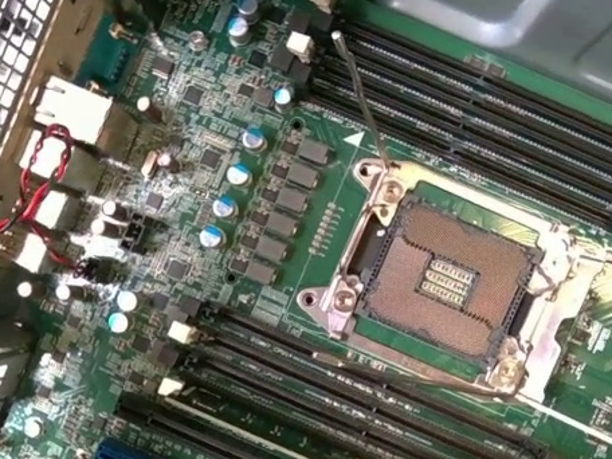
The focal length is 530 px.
**What's the minimum gripper opening that fits around the open CPU socket? Say it as you would aloud.**
Eighty-six millimetres.

**Depth of the open CPU socket from the viewer? Say it as you would aloud.**
Two hundred ten millimetres.

